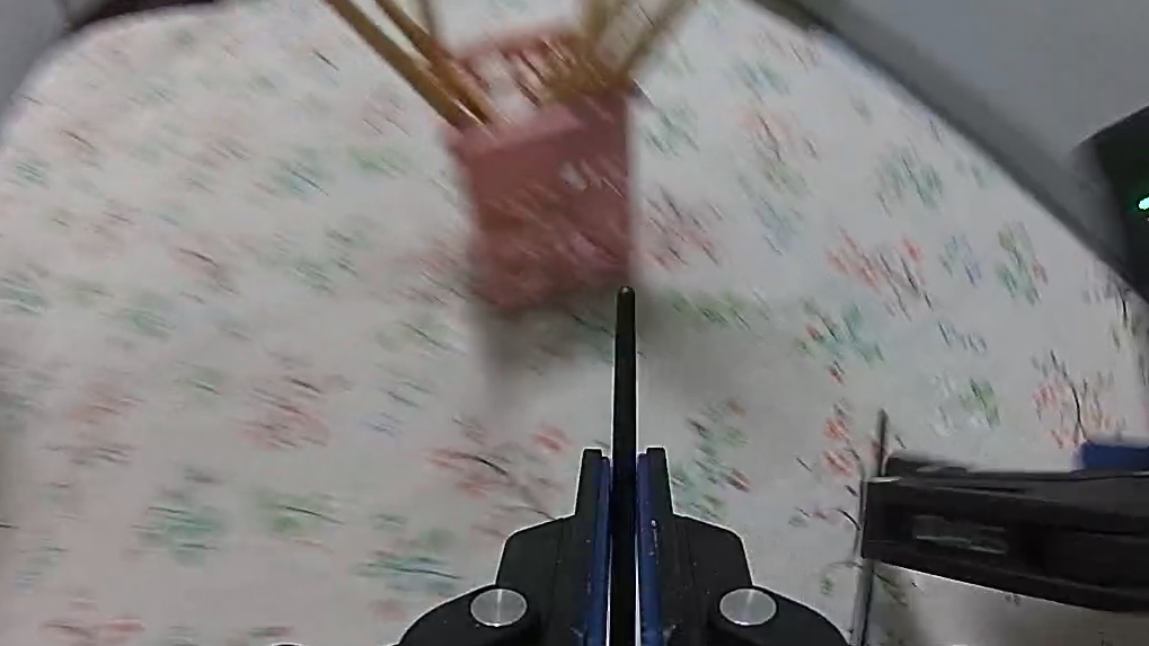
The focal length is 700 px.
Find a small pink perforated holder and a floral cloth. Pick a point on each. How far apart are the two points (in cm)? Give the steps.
Small pink perforated holder: pixel (544, 173), depth ≈ 25.8 cm
Floral cloth: pixel (262, 422), depth ≈ 27.3 cm
Offset in the image plane ≈ 16.5 cm
Depth offset = 27.3 - 25.8 = 1.5 cm
Straight-line distance = sqrt(offset in the image plane^2 + depth offset^2) = sqrt(16.5^2 + 1.5^2) = 16.6 cm
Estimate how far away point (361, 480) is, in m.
0.26
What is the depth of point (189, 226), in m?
0.35
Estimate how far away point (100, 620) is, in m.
0.20
